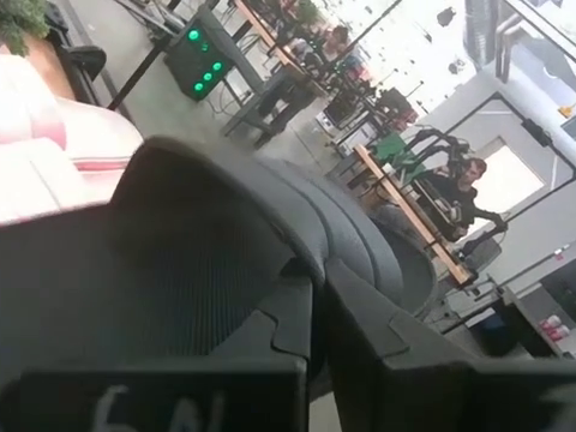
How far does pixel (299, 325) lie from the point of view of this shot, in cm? 6.8 centimetres.
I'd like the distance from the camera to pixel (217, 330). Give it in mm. 115 millimetres.
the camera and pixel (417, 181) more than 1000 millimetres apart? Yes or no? Yes.
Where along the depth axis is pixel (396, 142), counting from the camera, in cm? 333.8 centimetres.
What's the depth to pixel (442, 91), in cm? 366.2 centimetres.
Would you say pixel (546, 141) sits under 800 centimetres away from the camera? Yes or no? Yes.
